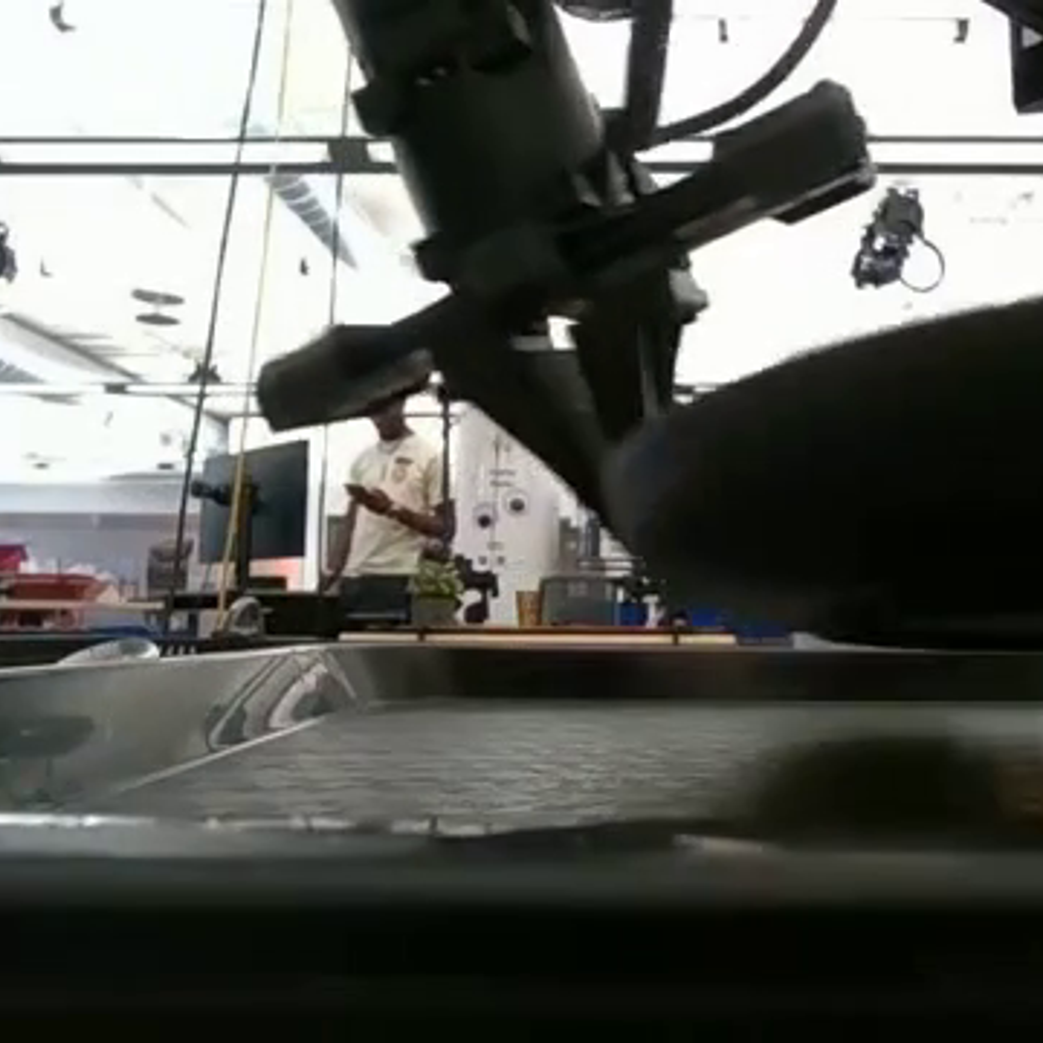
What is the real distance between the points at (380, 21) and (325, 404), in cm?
10.1
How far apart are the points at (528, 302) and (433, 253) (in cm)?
3.2
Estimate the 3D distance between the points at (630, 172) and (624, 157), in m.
0.005
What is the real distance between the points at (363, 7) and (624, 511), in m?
0.149
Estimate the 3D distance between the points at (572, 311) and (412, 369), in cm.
7.9
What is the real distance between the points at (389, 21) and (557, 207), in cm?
6.6
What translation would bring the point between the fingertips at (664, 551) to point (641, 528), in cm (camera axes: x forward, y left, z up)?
-0.9, 0.7, 0.7
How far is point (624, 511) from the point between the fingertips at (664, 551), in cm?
2.0
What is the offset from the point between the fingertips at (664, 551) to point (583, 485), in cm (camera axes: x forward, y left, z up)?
-1.3, 2.3, 1.9
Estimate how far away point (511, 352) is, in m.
0.248
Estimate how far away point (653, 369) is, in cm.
27.5
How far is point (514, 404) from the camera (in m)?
0.255
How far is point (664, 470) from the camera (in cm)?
26.7
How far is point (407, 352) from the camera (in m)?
0.284
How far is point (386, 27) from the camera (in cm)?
24.4
